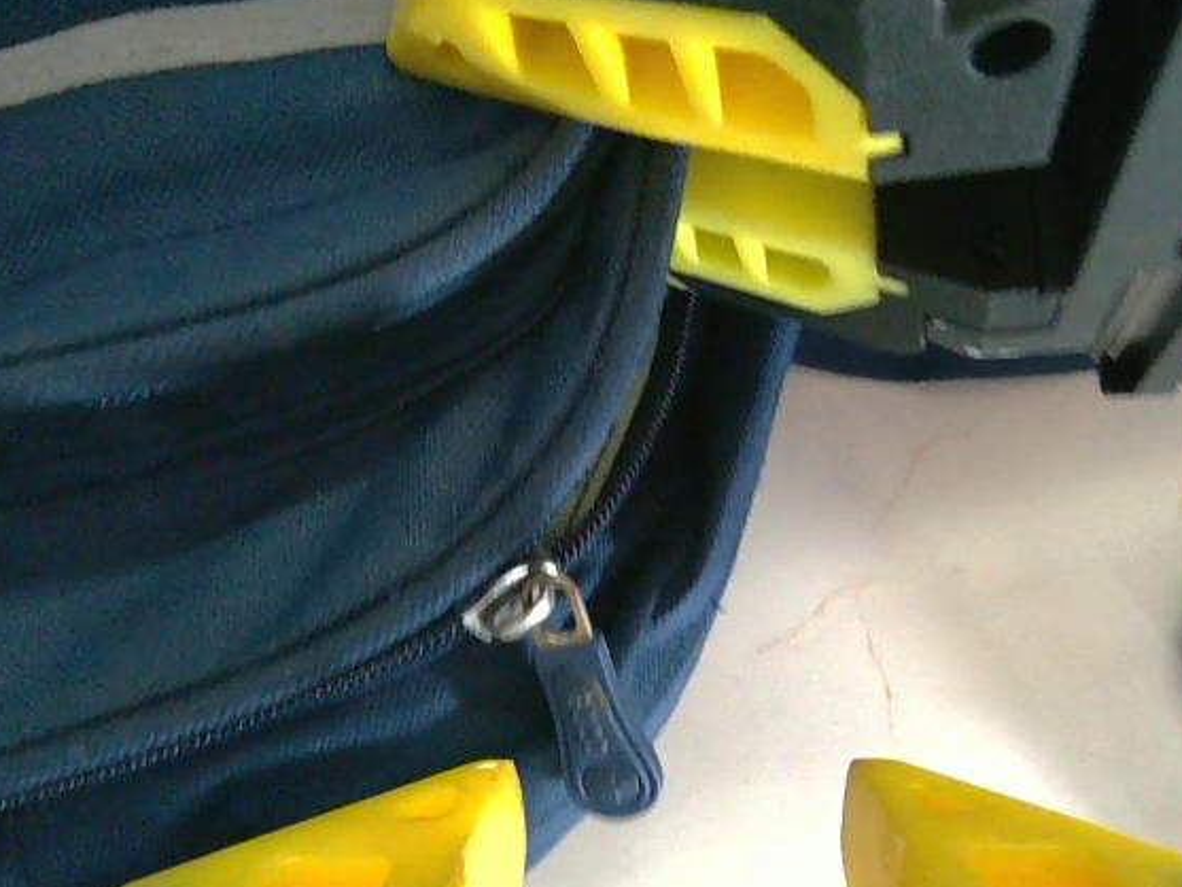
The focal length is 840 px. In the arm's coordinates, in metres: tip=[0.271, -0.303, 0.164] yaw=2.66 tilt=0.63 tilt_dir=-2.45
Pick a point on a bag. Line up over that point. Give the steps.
Bag: at (359, 399)
Spot straight below the gripper: (632, 761)
Offset right in the picture ≈ -0.037 m
Offset up in the picture ≈ 0.049 m
Picture right, in the arm's axes = (cos(yaw), sin(yaw)) = (cos(2.66), sin(2.66)) = (-0.886, 0.463)
Picture up, in the arm's axes = (-sin(yaw), cos(yaw)) = (-0.463, -0.886)
Move = offset right × picture right + offset up × picture up = -0.037 × (-0.886, 0.463) + 0.049 × (-0.463, -0.886) = (0.010, -0.061) m
Goal = tip + move = (0.271, -0.303) + (0.010, -0.061) = (0.281, -0.364) m
Length of the move = √(0.010² + (-0.061)²) = 0.062 m
Lined up before the move (within 0.02 m)? 0.062 ≥ 0.02, so no
